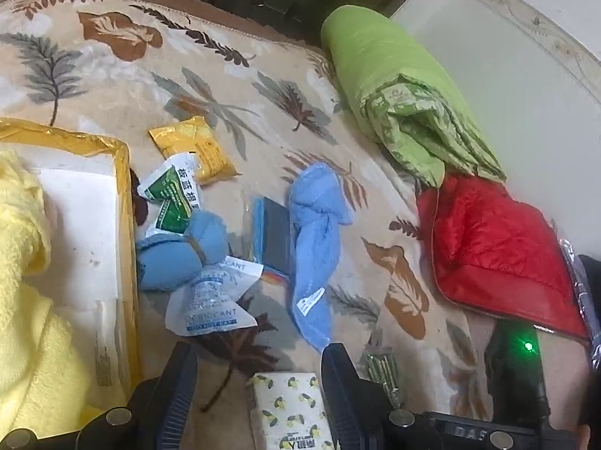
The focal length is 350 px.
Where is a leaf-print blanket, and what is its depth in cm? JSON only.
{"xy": [87, 61], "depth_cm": 29.3}
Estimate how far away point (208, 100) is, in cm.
38.5
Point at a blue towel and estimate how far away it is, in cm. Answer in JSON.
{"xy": [169, 260], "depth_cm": 23.0}
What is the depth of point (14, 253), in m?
0.121
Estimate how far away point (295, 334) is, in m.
0.295
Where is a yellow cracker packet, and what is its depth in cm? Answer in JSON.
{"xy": [191, 135], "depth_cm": 29.7}
